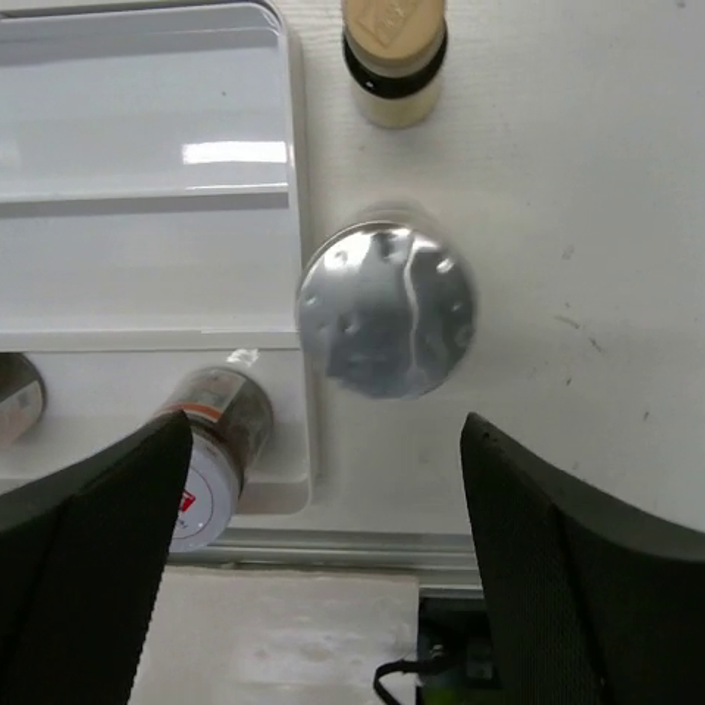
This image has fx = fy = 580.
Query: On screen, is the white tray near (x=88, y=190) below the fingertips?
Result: No.
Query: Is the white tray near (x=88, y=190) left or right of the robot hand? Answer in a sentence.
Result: The side of the gripper that the white tray near (x=88, y=190) is on is the left.
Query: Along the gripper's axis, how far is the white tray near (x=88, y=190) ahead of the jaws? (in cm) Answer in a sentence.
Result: Along the tool axis, the white tray near (x=88, y=190) sits beyond the tool tip by 19.1 cm.
